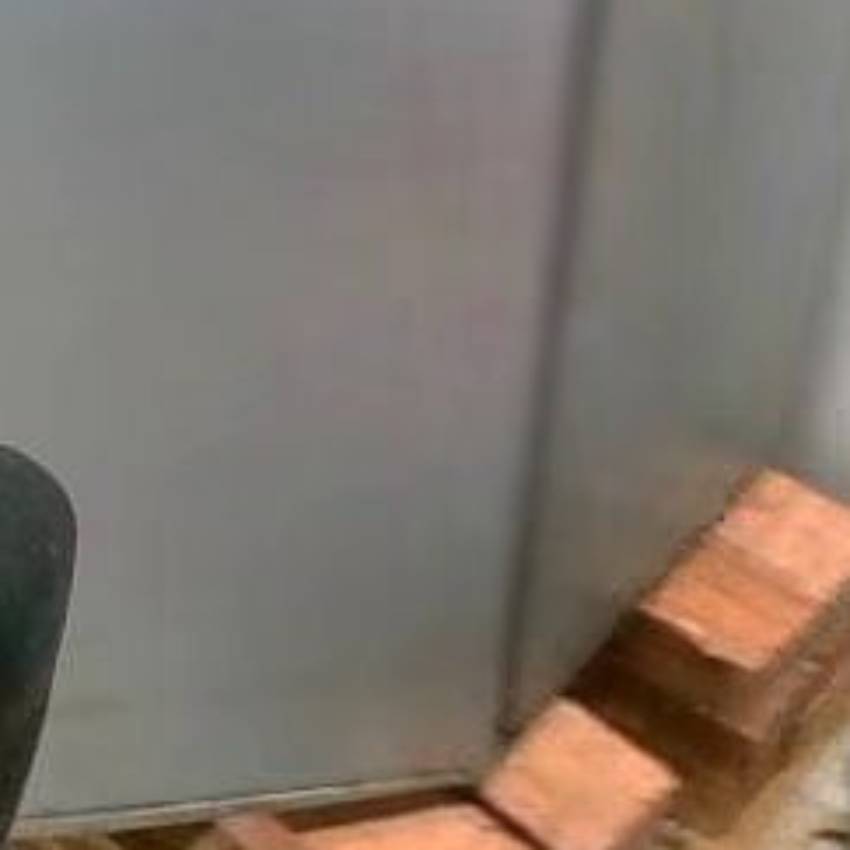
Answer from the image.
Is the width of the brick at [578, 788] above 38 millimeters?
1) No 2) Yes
2

